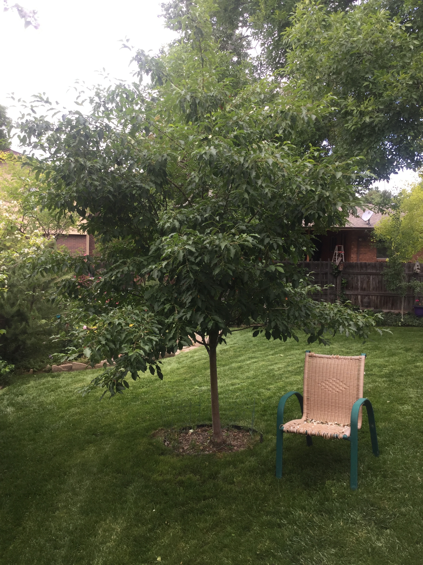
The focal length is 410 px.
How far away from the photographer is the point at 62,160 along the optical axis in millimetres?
3369

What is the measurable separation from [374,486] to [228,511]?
120 centimetres

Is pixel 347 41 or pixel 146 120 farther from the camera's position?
pixel 347 41

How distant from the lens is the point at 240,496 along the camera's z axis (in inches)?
133

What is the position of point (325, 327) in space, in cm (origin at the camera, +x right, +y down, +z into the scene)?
(110, 43, 398)

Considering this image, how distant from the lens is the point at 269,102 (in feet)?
13.6

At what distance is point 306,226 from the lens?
3746 millimetres

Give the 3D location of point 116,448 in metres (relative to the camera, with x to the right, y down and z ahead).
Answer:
(-1.02, 1.79, 4.41)

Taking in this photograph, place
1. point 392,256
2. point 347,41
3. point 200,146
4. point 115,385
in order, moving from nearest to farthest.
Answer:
point 115,385, point 200,146, point 347,41, point 392,256

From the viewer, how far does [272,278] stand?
3.53 meters

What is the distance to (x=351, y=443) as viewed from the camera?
323cm

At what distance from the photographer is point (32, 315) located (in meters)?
7.77

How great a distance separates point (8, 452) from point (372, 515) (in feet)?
12.3

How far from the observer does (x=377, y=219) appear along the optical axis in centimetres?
1709

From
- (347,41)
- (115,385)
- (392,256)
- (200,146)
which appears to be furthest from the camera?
(392,256)

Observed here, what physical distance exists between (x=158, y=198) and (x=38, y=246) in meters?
3.50

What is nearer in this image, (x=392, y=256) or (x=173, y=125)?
(x=173, y=125)

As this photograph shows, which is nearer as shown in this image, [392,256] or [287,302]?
[287,302]

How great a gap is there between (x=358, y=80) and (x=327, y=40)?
0.84 metres

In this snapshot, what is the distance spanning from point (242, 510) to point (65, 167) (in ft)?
10.0

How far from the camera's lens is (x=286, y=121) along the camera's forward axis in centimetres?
368

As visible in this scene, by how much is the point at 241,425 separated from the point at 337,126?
610 cm

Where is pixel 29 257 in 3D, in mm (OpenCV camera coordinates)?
(-1663, -225, 3730)
